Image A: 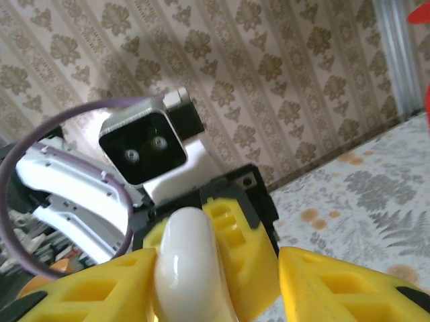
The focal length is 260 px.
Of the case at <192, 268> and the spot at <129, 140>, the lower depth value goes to the case at <192, 268>.
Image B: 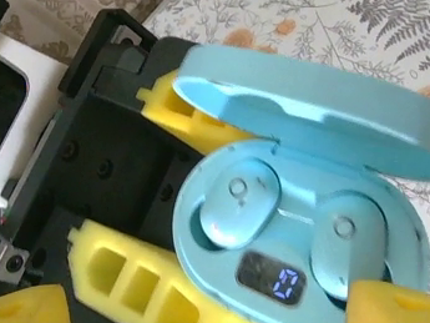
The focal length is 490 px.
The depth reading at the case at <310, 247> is 4.0 inches.
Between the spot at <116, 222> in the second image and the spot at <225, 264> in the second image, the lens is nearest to the spot at <225, 264> in the second image.
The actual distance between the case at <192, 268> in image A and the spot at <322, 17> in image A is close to 29.7 inches.
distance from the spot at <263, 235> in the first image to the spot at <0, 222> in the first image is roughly 6.5 inches
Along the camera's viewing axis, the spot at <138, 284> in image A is 2.7 inches out.
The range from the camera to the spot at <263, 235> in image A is 4.6 inches.
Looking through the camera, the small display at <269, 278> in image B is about 4.1 inches away.
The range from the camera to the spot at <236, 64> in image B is 3.5 inches.
